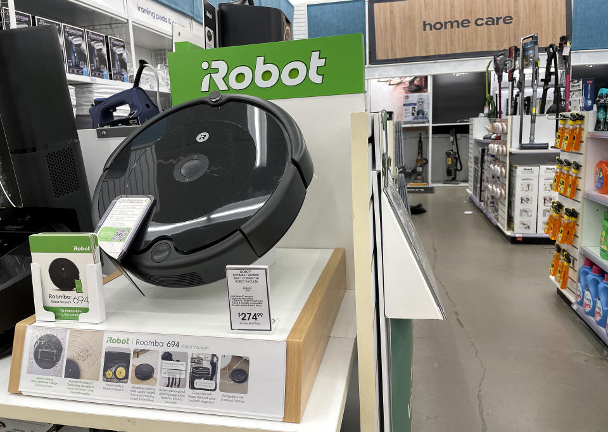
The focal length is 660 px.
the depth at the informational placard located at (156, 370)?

928 millimetres

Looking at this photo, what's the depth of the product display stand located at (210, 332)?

932 millimetres

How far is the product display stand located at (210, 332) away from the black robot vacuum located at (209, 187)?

250 millimetres

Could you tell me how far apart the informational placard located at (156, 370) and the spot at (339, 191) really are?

599 millimetres

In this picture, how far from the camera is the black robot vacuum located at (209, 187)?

1063 millimetres

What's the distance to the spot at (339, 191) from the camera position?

1384 millimetres

